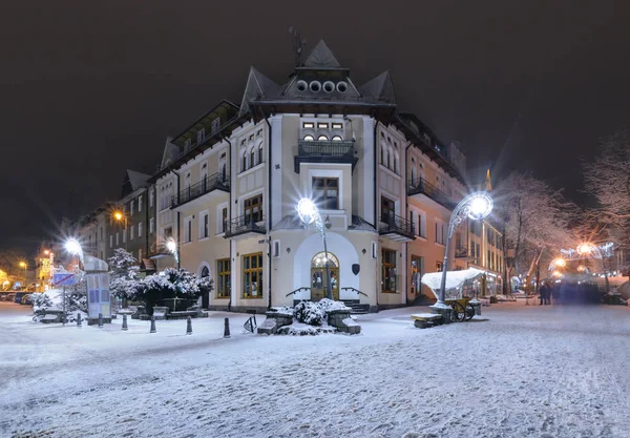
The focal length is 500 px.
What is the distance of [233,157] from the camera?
105 ft

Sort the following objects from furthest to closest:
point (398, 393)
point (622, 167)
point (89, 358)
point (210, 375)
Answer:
point (622, 167) → point (89, 358) → point (210, 375) → point (398, 393)

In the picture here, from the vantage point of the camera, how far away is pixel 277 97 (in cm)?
2794

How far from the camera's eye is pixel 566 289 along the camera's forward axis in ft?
144

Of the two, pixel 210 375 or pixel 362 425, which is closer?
pixel 362 425

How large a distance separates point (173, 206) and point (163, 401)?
32544mm

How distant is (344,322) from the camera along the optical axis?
51.7ft

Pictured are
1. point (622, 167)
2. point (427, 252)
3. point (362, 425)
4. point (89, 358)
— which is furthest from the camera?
point (427, 252)

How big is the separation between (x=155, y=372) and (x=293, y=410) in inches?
159

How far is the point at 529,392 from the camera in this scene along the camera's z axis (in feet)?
23.4

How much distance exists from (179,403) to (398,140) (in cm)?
2722

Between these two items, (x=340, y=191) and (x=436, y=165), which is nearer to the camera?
(x=340, y=191)

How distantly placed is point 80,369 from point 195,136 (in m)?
30.3

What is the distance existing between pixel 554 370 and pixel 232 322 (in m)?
14.9

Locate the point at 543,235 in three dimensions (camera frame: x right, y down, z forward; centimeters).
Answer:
(2315, 170, 5066)

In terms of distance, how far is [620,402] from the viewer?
653cm

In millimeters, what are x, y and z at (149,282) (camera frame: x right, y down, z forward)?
(-8401, 3200, 25391)

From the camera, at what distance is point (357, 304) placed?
26703 mm

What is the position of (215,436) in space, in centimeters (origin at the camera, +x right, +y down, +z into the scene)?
(-108, 236, 544)

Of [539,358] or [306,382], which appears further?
[539,358]

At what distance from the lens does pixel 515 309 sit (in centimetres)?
3188

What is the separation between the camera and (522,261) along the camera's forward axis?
240 ft

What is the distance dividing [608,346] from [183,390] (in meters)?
10.2
